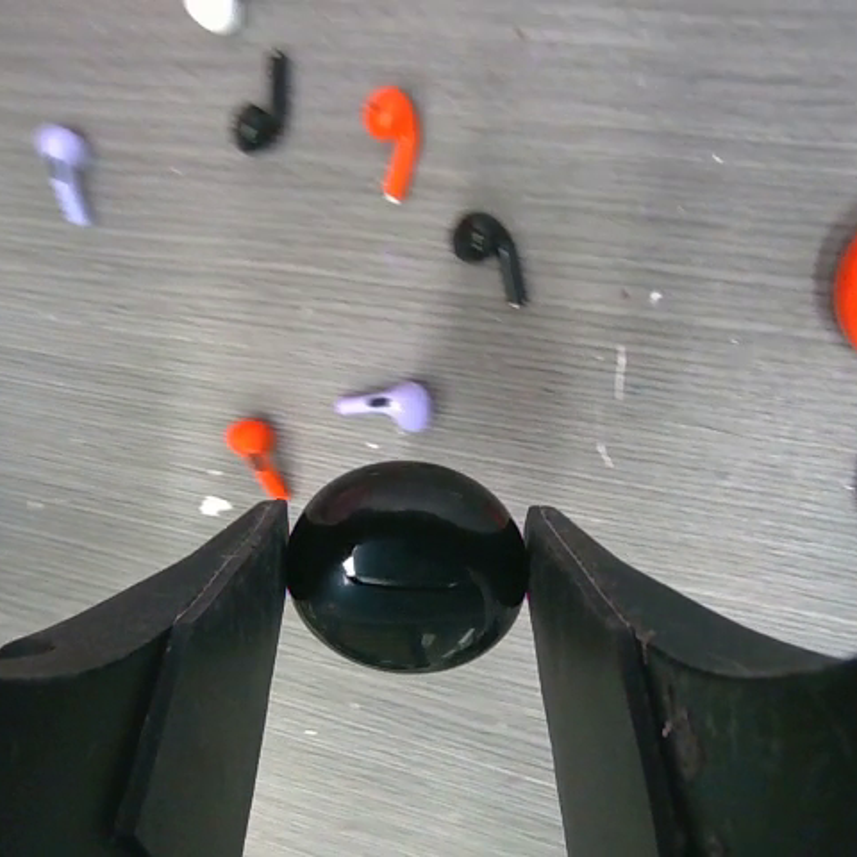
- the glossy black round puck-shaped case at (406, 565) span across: 4.7 centimeters.
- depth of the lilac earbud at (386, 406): 22.4 centimeters.
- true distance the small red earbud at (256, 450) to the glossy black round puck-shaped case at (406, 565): 12.6 centimeters.
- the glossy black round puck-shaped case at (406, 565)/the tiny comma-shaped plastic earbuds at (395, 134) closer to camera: The glossy black round puck-shaped case.
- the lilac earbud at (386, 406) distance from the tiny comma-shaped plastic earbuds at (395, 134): 8.3 centimeters.
